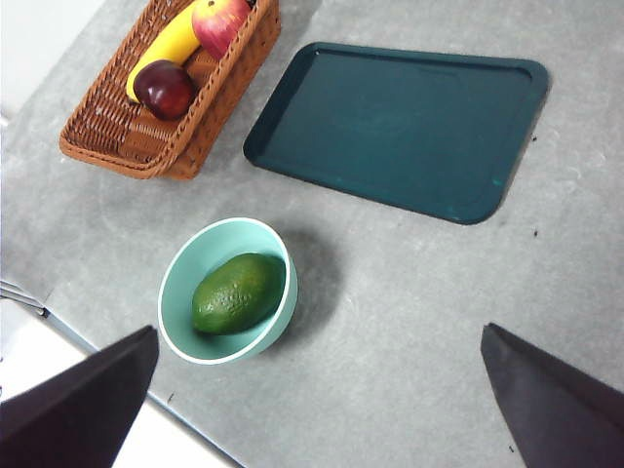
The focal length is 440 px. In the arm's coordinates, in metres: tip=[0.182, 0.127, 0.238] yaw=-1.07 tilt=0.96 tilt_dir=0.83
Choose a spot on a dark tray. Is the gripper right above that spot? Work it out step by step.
Dark tray: pixel (401, 127)
Spot straight below the gripper: (453, 426)
Error right in the image ≈ -0.009 m
Error up in the image ≈ 0.254 m
Image right, in the arm's axes = (cos(yaw), sin(yaw)) = (cos(-1.07), sin(-1.07)) = (0.480, -0.877)
Image up, in the arm's axes = (-sin(yaw), cos(yaw)) = (0.877, 0.480)
Move = error right × image right + error up × image up = -0.009 × (0.480, -0.877) + 0.254 × (0.877, 0.480) = (0.218, 0.130) m
Target = tip + move = (0.182, 0.127) + (0.218, 0.130) = (0.400, 0.257) m
Length of the move = √(0.218² + 0.130²) = 0.254 m
Lined up (within 0.02 m)? 0.254 ≥ 0.02, so no
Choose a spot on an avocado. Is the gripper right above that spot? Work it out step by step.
Avocado: pixel (237, 292)
Spot straight below the gripper: (453, 426)
Error right in the image ≈ -0.145 m
Error up in the image ≈ 0.095 m
Image right, in the arm's axes = (cos(yaw), sin(yaw)) = (cos(-1.07), sin(-1.07)) = (0.480, -0.877)
Image up, in the arm's axes = (-sin(yaw), cos(yaw)) = (0.877, 0.480)
Move = error right × image right + error up × image up = -0.145 × (0.480, -0.877) + 0.095 × (0.877, 0.480) = (0.014, 0.173) m
Target = tip + move = (0.182, 0.127) + (0.014, 0.173) = (0.196, 0.300) m
Length of the move = √(0.014² + 0.173²) = 0.174 m
Lined up (within 0.02 m)? 0.174 ≥ 0.02, so no
